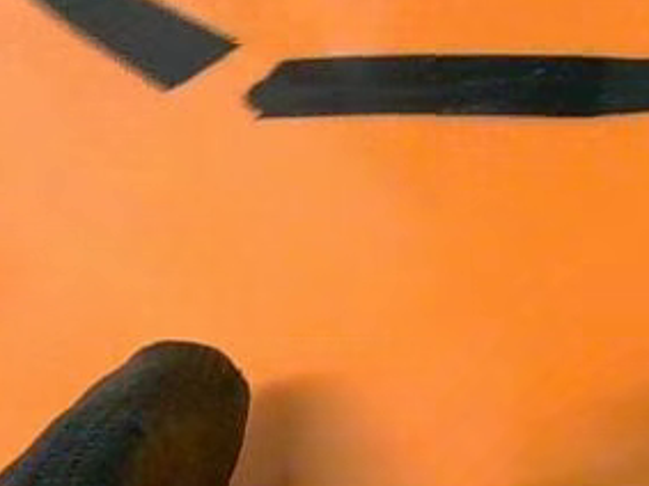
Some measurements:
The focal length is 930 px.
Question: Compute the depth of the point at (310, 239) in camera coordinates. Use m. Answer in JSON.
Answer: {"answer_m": 0.133}

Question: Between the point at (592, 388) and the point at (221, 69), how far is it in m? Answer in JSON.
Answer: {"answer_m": 0.099}

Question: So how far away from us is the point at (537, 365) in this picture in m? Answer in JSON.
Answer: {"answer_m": 0.104}

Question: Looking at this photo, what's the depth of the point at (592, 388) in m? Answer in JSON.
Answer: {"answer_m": 0.098}

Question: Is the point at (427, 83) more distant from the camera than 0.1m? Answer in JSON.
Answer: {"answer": true}

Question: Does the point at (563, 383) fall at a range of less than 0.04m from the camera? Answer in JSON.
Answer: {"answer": false}

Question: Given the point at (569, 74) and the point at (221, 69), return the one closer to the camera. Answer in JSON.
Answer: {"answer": "point at (569, 74)"}

